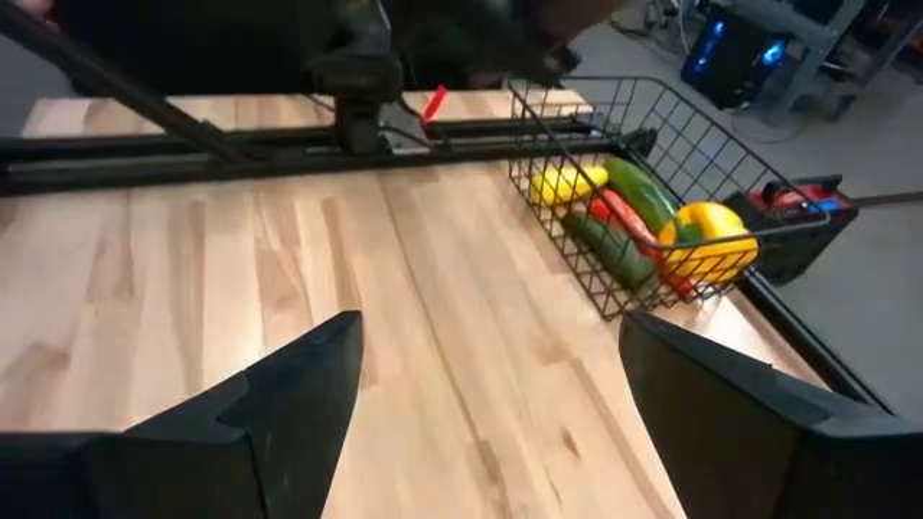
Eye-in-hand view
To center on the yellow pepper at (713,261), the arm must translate right.
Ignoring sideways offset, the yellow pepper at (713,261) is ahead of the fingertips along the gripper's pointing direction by 13.0 inches.
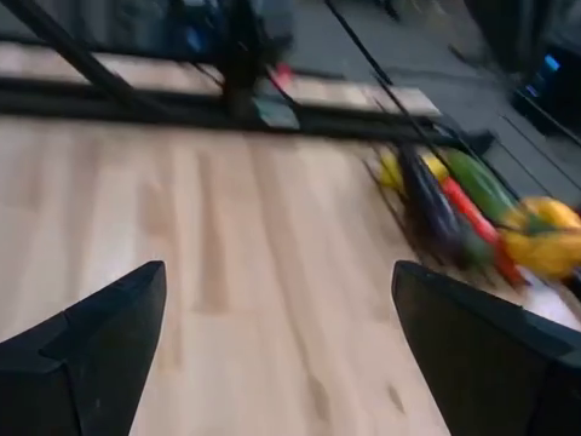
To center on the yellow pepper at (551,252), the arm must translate right.
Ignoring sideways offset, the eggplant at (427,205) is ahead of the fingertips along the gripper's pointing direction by 13.6 inches.
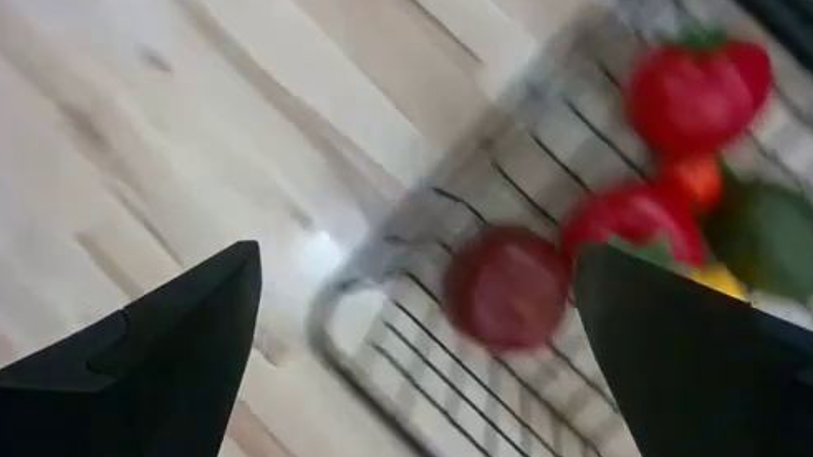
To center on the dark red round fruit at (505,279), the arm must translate right.
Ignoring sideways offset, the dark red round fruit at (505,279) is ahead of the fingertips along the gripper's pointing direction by 5.3 inches.
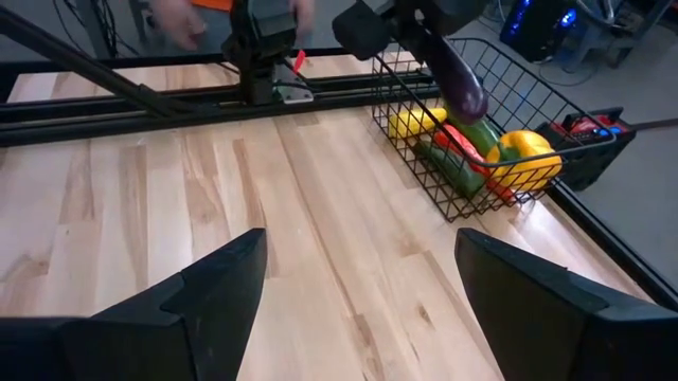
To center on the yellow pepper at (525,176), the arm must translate right.
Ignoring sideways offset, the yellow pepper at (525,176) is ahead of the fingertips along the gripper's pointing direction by 12.9 inches.
